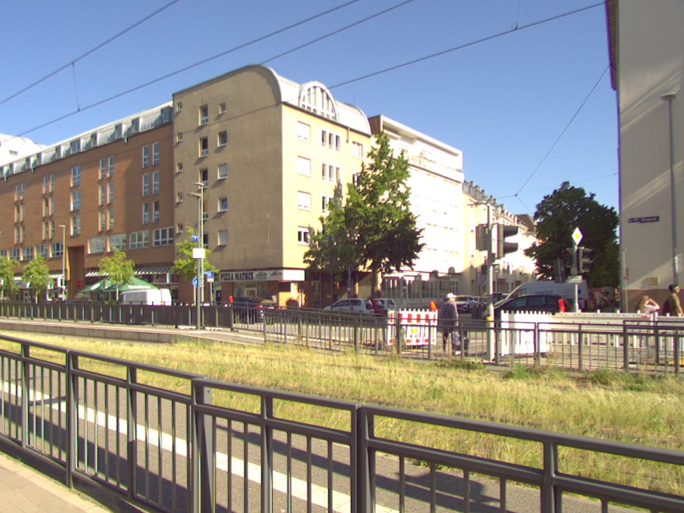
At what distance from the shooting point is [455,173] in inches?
2844

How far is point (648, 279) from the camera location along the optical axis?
73.2ft

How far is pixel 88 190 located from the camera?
59.6 metres

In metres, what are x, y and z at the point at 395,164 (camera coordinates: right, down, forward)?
(4.11, -7.09, 46.31)

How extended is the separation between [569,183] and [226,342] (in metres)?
51.2

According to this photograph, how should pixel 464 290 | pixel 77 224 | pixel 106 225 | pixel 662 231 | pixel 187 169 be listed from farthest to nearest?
pixel 464 290, pixel 77 224, pixel 106 225, pixel 187 169, pixel 662 231

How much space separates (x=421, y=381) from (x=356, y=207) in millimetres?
34348

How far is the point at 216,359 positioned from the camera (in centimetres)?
1285

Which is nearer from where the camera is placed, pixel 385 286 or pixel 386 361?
pixel 386 361

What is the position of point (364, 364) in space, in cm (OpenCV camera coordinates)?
(45, 225, 1220)

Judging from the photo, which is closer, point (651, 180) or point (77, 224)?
point (651, 180)

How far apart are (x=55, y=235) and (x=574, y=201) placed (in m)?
56.0

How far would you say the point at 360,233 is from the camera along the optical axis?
46278 millimetres

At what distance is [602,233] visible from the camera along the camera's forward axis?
56457 millimetres

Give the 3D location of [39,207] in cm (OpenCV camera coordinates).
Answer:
(-3736, -599, 6581)

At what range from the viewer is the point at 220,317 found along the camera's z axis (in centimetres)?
1844

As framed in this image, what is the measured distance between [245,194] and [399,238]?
1257 centimetres

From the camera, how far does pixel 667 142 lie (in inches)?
877

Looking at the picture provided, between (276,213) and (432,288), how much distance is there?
2945cm

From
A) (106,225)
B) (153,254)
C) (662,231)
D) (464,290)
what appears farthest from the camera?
(464,290)

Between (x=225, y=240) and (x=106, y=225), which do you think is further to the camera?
(x=106, y=225)

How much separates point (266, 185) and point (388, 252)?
35.2 feet

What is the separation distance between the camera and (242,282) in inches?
1774
